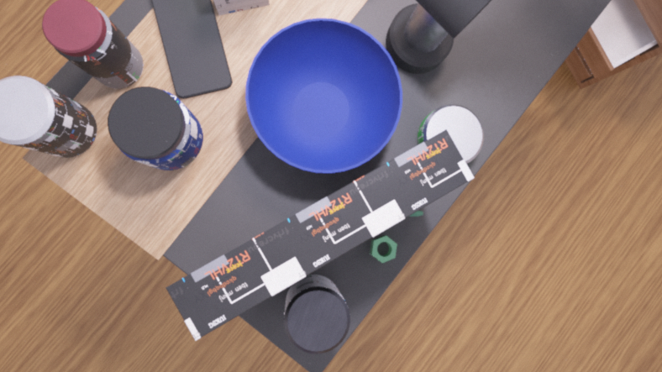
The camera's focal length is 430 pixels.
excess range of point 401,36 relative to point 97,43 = 12.1 centimeters
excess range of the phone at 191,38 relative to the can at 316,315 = 11.1 centimeters
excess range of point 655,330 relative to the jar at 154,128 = 96.7 centimeters
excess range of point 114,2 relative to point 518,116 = 75.2 centimeters
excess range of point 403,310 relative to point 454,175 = 96.5 centimeters
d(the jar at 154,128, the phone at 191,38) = 16.9 centimeters
